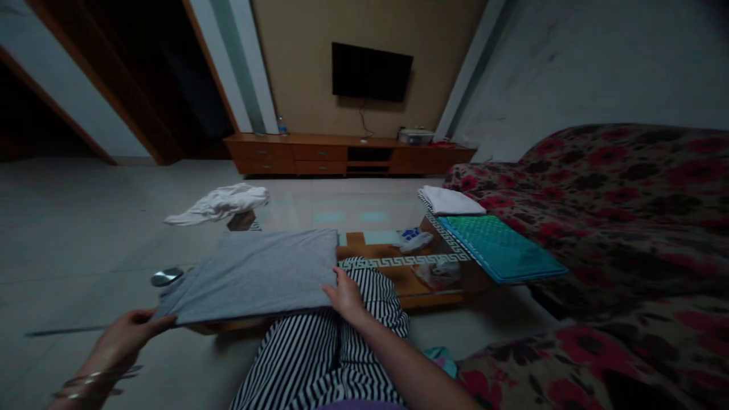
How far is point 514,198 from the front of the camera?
1.037 m

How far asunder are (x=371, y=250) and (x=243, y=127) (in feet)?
6.638

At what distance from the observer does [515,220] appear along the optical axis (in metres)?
0.894

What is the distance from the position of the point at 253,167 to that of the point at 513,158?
264.4cm

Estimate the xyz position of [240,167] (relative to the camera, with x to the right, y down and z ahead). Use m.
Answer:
(-1.270, -0.578, 1.771)

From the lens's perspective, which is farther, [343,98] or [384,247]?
[343,98]

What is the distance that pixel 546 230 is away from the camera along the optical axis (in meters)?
0.812

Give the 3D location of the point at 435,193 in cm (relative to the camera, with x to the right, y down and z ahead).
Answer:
(32.5, -11.0, 84.5)

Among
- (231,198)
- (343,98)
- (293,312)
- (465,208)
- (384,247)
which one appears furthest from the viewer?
(343,98)

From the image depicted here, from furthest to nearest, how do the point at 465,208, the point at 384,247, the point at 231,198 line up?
the point at 384,247 > the point at 465,208 > the point at 231,198

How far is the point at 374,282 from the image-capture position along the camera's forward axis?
0.473 metres

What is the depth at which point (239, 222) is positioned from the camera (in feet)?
2.434

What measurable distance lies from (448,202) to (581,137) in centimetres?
110.4

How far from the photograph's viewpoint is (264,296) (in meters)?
0.381

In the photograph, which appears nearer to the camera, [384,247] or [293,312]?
[293,312]

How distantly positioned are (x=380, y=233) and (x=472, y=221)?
0.387 meters

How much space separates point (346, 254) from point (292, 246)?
0.408 meters

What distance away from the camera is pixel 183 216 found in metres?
0.576

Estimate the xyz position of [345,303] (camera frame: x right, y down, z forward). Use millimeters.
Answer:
(-41, 231, 333)

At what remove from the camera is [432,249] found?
1020 mm

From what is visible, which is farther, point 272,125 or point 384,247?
point 272,125

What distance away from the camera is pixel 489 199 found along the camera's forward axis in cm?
103.9

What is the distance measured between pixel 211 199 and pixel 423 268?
89.6 centimetres
